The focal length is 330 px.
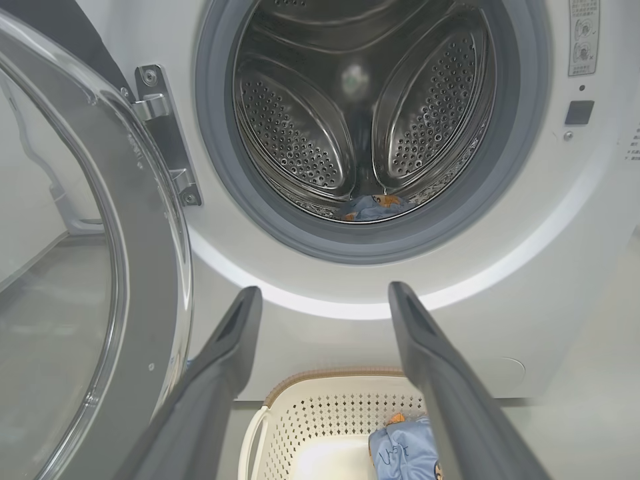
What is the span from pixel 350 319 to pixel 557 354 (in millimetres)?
307

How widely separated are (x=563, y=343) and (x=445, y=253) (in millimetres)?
236

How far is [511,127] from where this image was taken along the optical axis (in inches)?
12.77

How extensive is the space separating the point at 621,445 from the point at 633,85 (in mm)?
597

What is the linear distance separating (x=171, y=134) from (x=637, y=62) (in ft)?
1.414

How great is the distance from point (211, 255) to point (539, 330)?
0.445 metres

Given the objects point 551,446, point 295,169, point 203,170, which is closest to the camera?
point 203,170

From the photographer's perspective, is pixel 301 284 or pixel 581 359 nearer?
pixel 301 284

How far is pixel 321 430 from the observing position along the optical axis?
0.480 m

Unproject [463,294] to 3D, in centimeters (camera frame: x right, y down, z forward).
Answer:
(18.8, 7.1, 42.9)

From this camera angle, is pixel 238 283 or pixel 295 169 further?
pixel 295 169

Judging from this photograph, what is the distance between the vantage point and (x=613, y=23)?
0.267 metres

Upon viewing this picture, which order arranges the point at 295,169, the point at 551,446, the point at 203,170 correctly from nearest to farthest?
the point at 203,170
the point at 551,446
the point at 295,169

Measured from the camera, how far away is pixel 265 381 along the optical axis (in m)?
0.499

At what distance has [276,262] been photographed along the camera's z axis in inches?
16.42

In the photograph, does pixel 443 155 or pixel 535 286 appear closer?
pixel 535 286

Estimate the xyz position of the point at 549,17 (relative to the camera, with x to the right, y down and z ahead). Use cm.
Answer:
(19.1, -18.7, 27.3)

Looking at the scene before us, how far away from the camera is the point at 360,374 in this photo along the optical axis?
0.467 meters

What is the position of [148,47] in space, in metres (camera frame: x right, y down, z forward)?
(-0.155, -0.174, 0.298)

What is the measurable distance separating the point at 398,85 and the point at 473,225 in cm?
36.4

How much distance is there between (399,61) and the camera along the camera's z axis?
1.933 feet

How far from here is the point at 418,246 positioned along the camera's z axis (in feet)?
1.306

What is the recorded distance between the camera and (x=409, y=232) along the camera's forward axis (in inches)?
15.49
